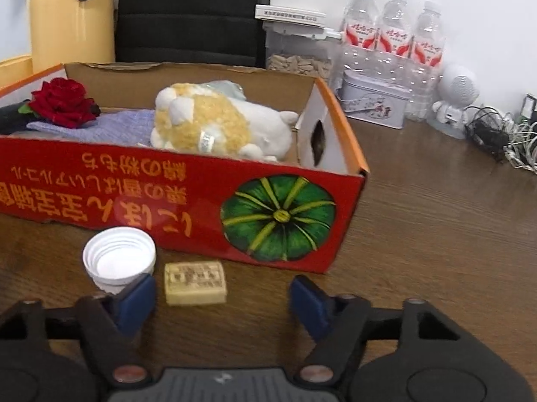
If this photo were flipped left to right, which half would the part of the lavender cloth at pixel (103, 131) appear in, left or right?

right

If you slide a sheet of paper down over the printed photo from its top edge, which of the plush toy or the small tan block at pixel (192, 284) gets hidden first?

the plush toy

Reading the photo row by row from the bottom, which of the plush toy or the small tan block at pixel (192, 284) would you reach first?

the small tan block

